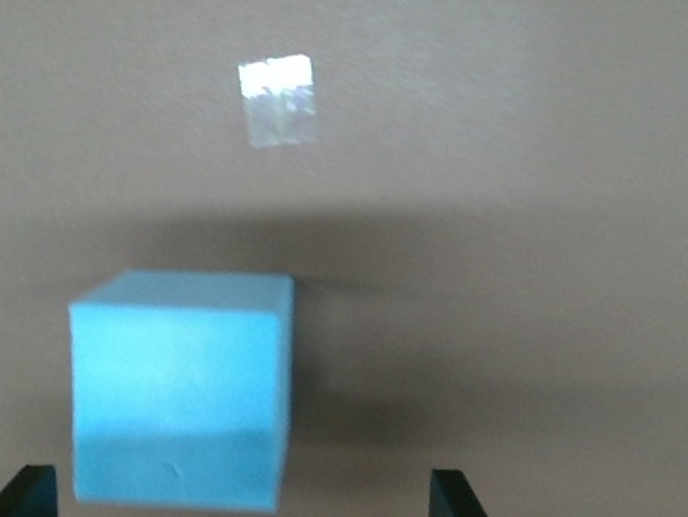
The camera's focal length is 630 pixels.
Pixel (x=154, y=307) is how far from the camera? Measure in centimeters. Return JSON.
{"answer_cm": 19.1}
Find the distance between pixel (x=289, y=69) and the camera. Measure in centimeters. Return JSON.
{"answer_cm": 22.5}
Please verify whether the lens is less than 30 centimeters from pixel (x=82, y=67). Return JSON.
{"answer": true}
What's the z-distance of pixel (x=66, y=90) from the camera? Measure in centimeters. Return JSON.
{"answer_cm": 22.4}
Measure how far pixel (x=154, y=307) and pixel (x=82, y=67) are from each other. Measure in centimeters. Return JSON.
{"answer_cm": 9.8}
